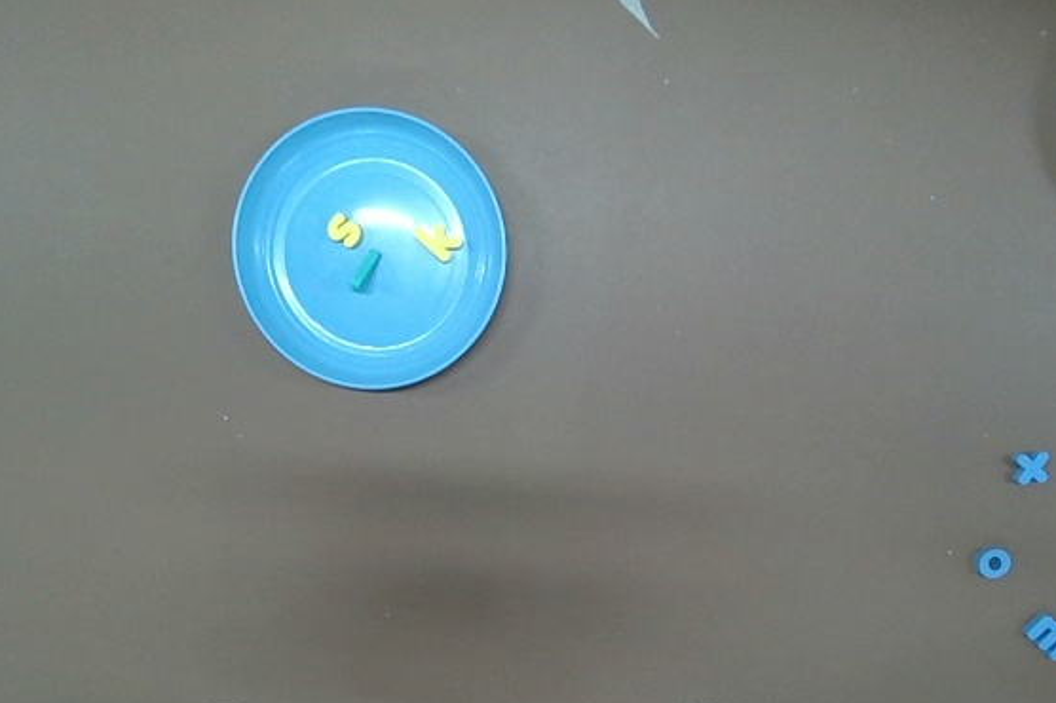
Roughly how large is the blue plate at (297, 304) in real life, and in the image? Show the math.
Real span ~ 19.9 cm
Opposite edges: (369, 109), (369, 390)
Apparent span = 390 - 109 = 281 px
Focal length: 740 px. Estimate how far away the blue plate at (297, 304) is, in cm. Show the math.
Distance = focal length * real span / apparent span = 740 * 19.9 / 281 = 52.4 cm
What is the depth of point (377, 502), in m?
0.584
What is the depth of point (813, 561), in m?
0.589
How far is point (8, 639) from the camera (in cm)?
60.9
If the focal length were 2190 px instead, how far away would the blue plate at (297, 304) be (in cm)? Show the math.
Distance = focal length * real span / apparent span = 2190 * 19.9 / 281 = 155.1 cm
